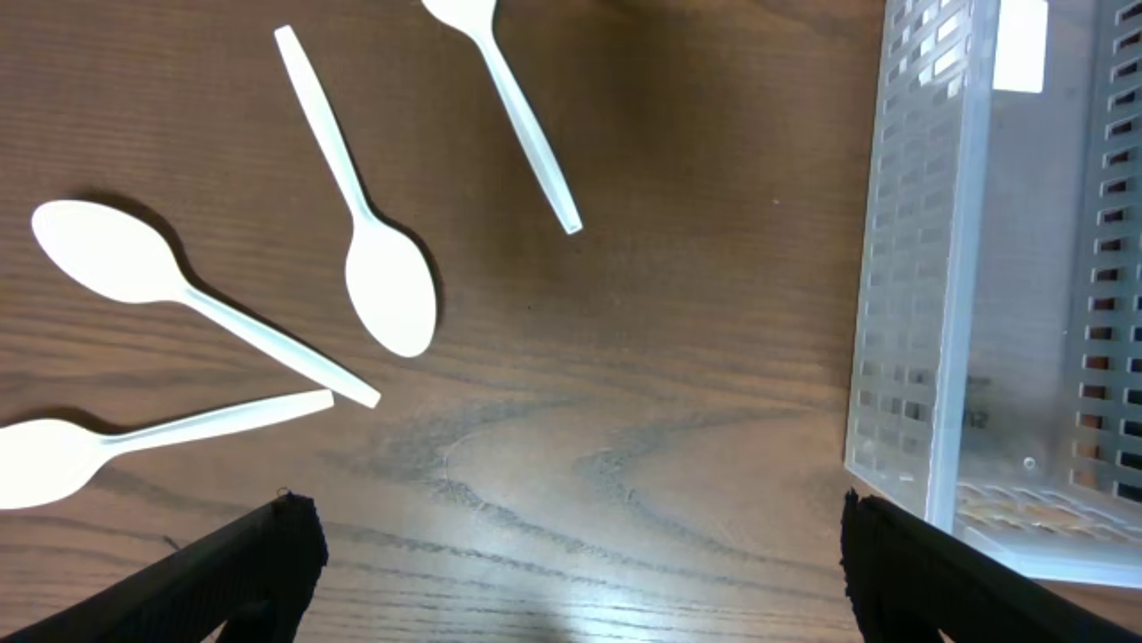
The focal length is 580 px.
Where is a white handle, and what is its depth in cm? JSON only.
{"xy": [268, 340], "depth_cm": 27.3}
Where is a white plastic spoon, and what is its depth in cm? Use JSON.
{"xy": [54, 454], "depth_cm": 26.9}
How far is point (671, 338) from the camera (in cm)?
27.9
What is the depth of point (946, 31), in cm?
22.2
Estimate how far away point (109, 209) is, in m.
0.268
